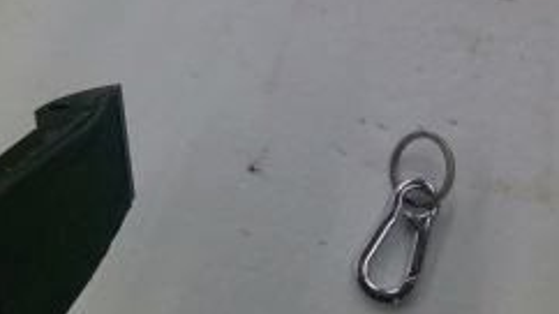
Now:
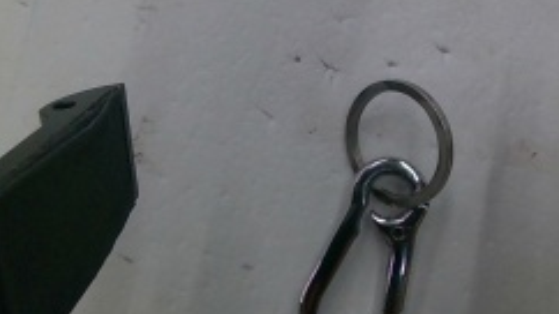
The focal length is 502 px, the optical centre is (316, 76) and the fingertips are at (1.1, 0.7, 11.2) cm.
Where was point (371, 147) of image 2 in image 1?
[406, 175]
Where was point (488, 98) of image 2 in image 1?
[479, 152]
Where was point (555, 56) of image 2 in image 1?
[522, 131]
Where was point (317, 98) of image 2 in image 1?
[373, 144]
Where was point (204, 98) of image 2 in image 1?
[303, 139]
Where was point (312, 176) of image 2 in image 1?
[368, 191]
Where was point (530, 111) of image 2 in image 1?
[505, 162]
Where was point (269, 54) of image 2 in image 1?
[345, 116]
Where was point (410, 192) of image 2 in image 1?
[428, 200]
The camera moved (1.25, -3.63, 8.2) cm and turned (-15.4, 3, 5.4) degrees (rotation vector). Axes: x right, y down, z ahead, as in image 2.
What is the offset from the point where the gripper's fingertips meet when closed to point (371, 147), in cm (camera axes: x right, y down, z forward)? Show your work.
Same point in image 1: (406, 175)
Lens distortion: small
With the camera's turn undone = (406, 175) rotated by (15.4, -3, -5.4) degrees = (380, 31)
Shift in y = 31 - 147 = -116 px
Pixels from centre = 31 - 76 = -45 px
Depth = (focal length * move down - pixels from centre * move ahead) / shift = (502 * (-3.63) - (-45) * 8.2) / (-116) = (-1822.26 - (-369)) / (-116) = -1453.26 / (-116) = 12.5 cm
Right of the camera = (x - centre x) * depth / focal length = (371 - 316) * 12.5 / 502 = 1.4 cm
Down from the camera = (y - centre y) * depth / focal length = (147 - 76) * 12.5 / 502 = 1.8 cm
Offset = (right, down, depth) - fingertips = (1.4, 1.8, 12.5) - (1.1, 0.7, 11.2) = (0.3, 1.1, 1.3) cm
If I closed now, would that point be between the fingertips? maybe
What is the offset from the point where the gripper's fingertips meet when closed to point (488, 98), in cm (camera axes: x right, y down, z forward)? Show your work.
Same point in image 1: (479, 152)
Lens distortion: small
With the camera's turn undone = (479, 152) rotated by (15.4, -3, -5.4) degrees = (450, 2)
Shift in y = 2 - 98 = -96 px
Pixels from centre = 2 - 76 = -74 px
Depth = (focal length * move down - pixels from centre * move ahead) / shift = (502 * (-3.63) - (-74) * 8.2) / (-96) = (-1822.26 - (-606.8)) / (-96) = -1215.46 / (-96) = 12.7 cm
Right of the camera = (x - centre x) * depth / focal length = (488 - 316) * 12.7 / 502 = 4.4 cm
Down from the camera = (y - centre y) * depth / focal length = (98 - 76) * 12.7 / 502 = 0.6 cm
Offset = (right, down, depth) - fingertips = (4.4, 0.6, 12.7) - (1.1, 0.7, 11.2) = (3.3, -0.1, 1.5) cm
If I closed now, would that point be between the fingertips? maybe
